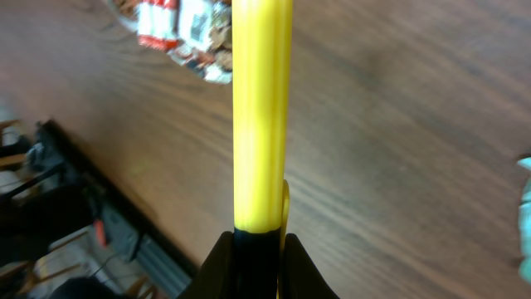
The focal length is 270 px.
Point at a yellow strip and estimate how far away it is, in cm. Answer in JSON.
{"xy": [260, 16], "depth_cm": 5.8}
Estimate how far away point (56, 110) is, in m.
0.411
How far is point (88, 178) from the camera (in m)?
0.363
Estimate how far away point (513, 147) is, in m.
0.165
